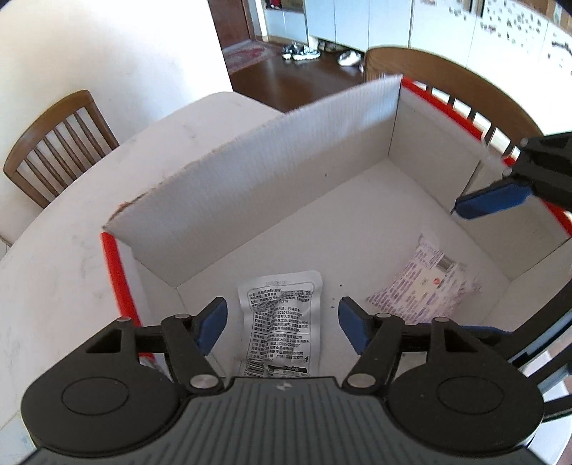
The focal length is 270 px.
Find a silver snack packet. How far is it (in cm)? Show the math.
Position in the image: (281, 318)
Edges: (244, 324), (320, 323)
Size in pixels = √((320 − 244)² + (324 − 323)²) = 76 px
Actual size ≈ 6.0 cm
Distance = focal length × actual size / size in pixels = 270 × 6.0 / 76 = 21.3 cm
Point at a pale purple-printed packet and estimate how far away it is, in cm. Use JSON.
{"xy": [425, 282], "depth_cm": 17.2}
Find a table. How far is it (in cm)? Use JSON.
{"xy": [77, 218], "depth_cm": 31.1}
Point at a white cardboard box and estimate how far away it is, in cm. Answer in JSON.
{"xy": [271, 167], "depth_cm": 20.2}
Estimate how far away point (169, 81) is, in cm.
88.7
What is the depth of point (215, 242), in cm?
22.6
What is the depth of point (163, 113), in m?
0.967
